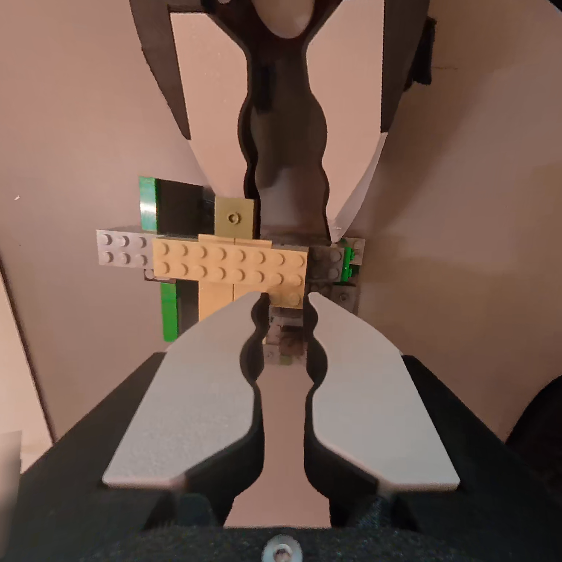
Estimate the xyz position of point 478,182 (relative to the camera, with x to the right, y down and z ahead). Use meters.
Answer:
(0.122, -0.058, 0.215)

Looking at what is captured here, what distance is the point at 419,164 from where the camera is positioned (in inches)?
8.56

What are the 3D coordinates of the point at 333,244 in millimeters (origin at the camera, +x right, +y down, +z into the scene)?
(28, -17, 179)

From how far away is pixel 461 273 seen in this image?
0.227 metres

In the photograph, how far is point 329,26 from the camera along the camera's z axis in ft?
0.415

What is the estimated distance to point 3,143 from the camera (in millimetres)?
245

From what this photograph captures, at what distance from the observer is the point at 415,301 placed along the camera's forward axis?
0.235 m

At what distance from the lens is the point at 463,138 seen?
0.212 m

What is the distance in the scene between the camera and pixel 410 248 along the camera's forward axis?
8.98 inches

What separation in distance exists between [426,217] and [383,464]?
0.630ft

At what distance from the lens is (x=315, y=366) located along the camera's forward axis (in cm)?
9.8

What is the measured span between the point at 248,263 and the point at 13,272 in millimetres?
224

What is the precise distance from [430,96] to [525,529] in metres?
0.220

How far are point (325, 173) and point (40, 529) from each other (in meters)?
0.144

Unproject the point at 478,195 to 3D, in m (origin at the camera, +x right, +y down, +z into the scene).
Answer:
(0.123, -0.050, 0.217)

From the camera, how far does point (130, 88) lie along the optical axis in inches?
9.00
